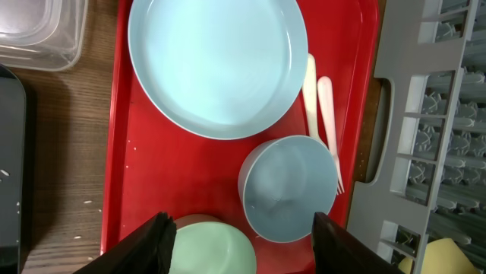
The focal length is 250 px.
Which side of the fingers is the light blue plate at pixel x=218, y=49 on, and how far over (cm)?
left by 2.6
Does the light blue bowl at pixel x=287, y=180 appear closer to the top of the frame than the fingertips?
yes
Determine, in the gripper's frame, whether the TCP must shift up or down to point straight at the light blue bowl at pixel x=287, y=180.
down
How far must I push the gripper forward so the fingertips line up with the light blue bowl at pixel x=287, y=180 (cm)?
18.5
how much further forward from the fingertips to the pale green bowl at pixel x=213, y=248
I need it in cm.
12.8
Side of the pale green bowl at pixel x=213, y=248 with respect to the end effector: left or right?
left
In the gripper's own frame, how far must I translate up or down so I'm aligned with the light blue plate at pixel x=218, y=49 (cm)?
up by 4.1
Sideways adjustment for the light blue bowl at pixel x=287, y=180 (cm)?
right by 5.5
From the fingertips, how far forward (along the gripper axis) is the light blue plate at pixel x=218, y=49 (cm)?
20.3
